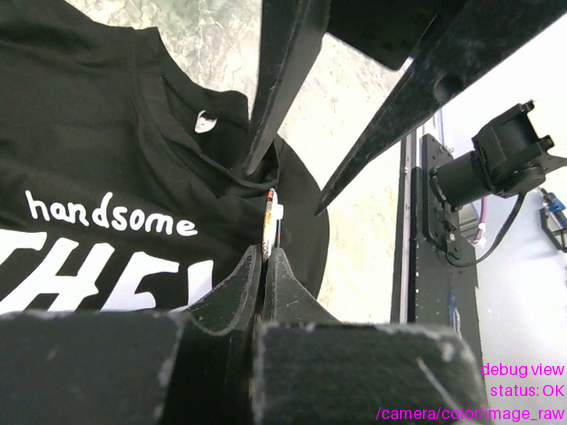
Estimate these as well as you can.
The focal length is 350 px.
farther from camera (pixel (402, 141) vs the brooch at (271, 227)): pixel (402, 141)
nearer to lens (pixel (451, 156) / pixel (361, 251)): pixel (361, 251)
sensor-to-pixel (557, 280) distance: 0.651 m
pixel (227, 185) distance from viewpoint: 0.242 m
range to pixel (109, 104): 0.238 m
